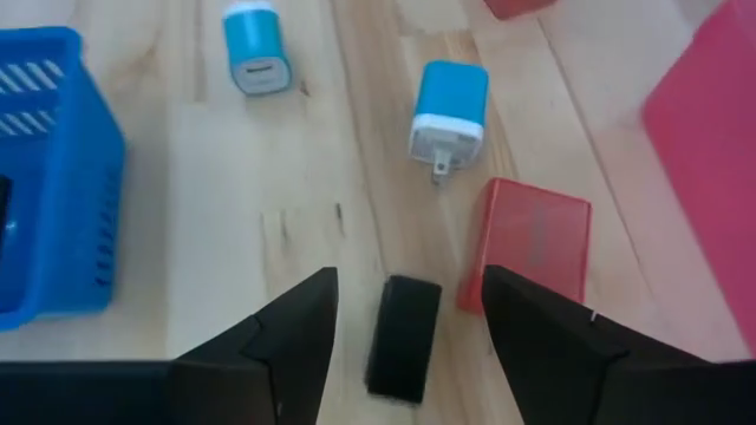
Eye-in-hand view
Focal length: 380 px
Q: Does the right side of the frame lie nearer to the small blue-and-white USB charger cube at pixel 261,66 than the left side does?
A) no
B) yes
A: A
Q: To drag the small blue-and-white USB charger cube at pixel 261,66 toward the centre of the photo, which way should it be pulled, right or left?
A) right
B) left
A: A
Q: Should a rope on the blue bin at pixel 62,137 be pulled leftwards to centre it in the frame?
A) no
B) yes
A: A
